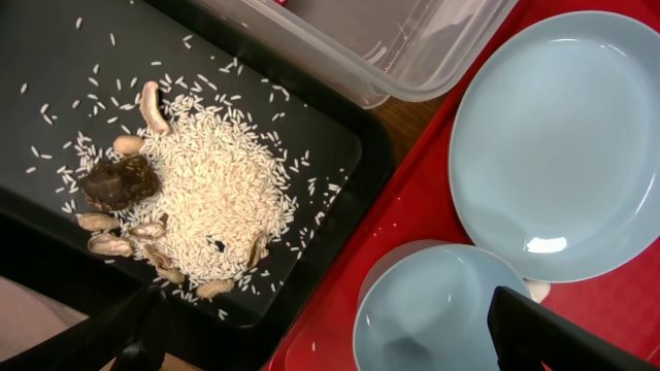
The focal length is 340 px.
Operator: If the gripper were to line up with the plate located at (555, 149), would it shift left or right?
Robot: Right, no doubt.
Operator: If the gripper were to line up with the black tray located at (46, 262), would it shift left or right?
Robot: Left, no doubt.
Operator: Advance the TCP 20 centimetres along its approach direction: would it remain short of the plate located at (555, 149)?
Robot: No.
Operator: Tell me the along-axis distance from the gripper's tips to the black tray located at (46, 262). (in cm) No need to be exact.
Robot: 9 centimetres in the pointing direction.
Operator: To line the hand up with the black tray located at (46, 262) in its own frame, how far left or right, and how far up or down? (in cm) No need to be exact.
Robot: Move the gripper 18 centimetres left and 6 centimetres down.
